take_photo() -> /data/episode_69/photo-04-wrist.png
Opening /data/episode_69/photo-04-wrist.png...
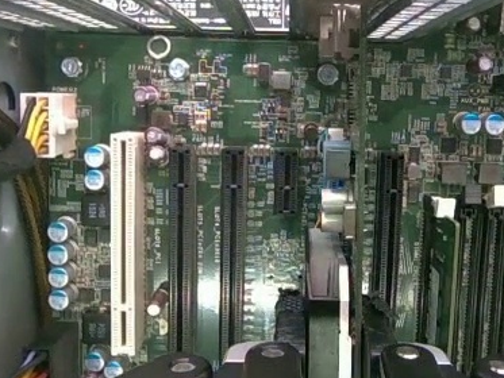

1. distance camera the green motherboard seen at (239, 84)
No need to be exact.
about 208 millimetres
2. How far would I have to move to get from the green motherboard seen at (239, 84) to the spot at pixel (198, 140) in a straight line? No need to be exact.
about 27 millimetres
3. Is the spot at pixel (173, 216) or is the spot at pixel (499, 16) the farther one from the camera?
the spot at pixel (173, 216)
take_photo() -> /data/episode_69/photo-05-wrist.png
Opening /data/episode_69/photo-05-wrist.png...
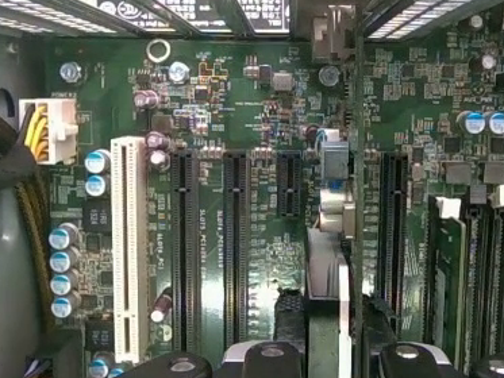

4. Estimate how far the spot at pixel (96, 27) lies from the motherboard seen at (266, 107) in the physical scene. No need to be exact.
about 68 millimetres
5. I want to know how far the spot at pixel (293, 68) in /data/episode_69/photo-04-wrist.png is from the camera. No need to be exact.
about 206 millimetres
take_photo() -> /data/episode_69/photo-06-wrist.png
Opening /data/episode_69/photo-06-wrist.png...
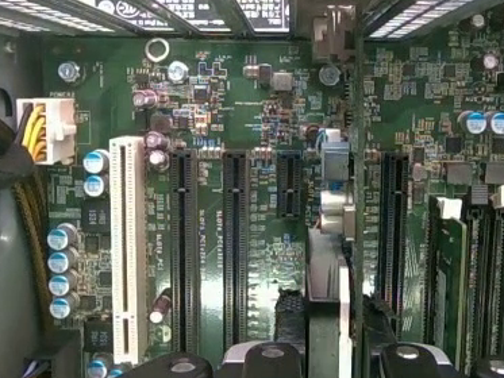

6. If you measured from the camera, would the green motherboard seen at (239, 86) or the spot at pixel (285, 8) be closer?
the spot at pixel (285, 8)
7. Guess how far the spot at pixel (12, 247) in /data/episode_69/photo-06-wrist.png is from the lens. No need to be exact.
about 208 millimetres
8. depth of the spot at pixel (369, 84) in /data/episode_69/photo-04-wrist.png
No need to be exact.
about 205 millimetres
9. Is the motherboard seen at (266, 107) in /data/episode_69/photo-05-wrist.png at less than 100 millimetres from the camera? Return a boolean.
false
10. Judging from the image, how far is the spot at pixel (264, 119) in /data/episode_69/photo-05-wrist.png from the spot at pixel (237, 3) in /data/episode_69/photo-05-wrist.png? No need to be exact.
about 76 millimetres
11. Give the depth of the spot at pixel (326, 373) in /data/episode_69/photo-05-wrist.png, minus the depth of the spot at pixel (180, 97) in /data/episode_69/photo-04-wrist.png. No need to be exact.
-77 millimetres
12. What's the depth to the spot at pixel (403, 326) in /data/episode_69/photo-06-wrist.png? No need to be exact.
about 215 millimetres
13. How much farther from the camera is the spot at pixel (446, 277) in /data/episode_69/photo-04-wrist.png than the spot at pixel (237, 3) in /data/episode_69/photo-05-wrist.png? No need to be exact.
54 millimetres
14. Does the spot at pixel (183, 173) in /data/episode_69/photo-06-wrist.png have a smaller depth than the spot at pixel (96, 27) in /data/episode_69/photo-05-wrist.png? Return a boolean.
false
